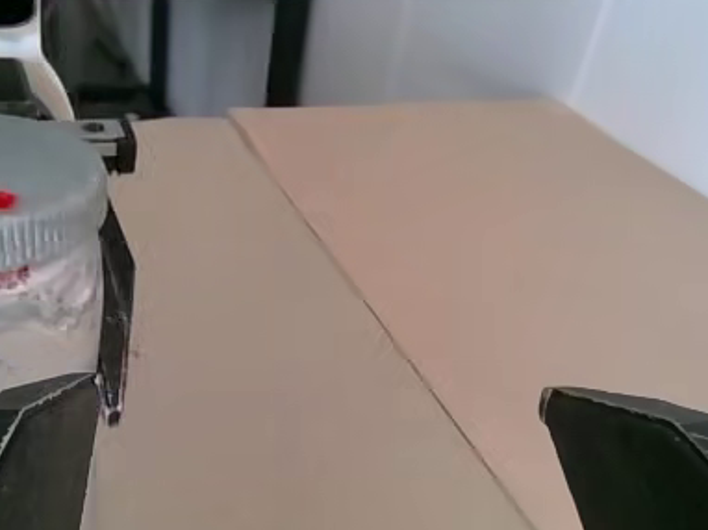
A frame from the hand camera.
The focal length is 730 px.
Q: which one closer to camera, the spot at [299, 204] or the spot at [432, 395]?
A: The closer one is the spot at [432, 395].
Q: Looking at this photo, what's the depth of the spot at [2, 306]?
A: It's 4.6in away.
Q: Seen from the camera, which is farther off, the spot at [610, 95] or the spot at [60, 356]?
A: The farther one is the spot at [610, 95].
